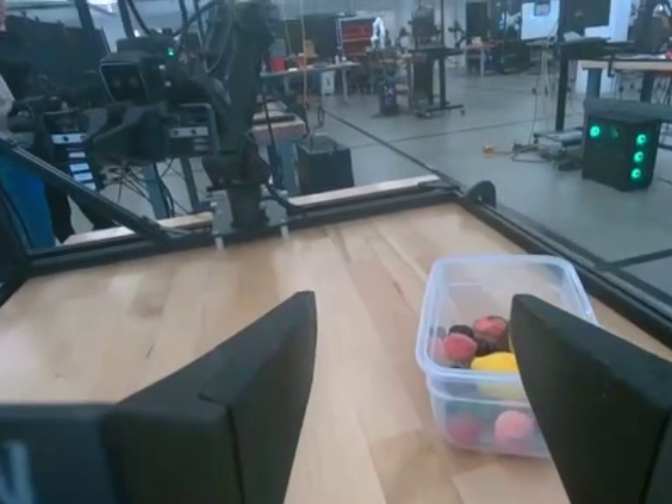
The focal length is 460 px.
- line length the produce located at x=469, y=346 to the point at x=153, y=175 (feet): 6.4
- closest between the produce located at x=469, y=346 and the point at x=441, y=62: produce located at x=469, y=346
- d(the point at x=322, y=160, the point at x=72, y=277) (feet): 6.7
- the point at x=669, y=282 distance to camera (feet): 6.9
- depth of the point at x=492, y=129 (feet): 16.3
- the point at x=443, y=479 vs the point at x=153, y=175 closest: point at x=443, y=479
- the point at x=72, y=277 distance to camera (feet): 2.3
